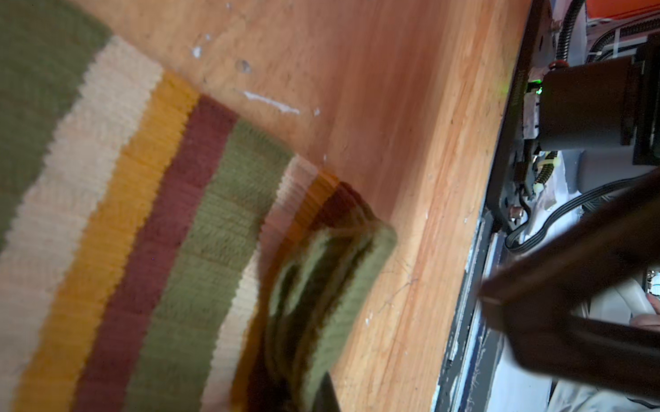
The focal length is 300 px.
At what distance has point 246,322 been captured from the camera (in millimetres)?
82

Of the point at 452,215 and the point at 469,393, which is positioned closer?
the point at 452,215

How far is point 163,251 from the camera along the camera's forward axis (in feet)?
0.208

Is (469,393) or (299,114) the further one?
(469,393)

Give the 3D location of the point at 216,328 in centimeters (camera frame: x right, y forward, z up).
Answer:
(-3.0, 7.5, -3.0)

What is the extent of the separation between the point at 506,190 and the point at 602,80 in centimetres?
9.2

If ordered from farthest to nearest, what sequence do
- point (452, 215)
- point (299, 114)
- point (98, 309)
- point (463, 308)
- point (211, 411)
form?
point (463, 308) → point (452, 215) → point (299, 114) → point (211, 411) → point (98, 309)

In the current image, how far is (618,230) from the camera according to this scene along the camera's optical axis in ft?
0.231

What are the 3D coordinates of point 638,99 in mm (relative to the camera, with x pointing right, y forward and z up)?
(209, 229, 67)

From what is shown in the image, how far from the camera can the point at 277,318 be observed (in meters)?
0.088

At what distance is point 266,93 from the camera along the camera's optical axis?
3.50 inches

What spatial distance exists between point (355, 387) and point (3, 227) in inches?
5.10

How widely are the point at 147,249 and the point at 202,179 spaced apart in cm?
1.9

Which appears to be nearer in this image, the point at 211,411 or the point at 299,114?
the point at 211,411

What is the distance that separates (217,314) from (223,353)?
0.011 metres

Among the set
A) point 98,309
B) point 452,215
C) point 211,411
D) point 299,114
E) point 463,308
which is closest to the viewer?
point 98,309

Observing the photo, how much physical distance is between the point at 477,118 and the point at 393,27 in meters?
0.102

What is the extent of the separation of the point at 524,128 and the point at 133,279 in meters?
0.295

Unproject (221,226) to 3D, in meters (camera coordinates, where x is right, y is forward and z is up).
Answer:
(-0.028, 0.074, -0.005)

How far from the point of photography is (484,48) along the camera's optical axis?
20.8 cm

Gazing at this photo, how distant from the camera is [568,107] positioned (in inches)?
9.72

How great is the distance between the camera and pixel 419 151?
15.7 centimetres

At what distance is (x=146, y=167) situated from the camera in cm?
6.0
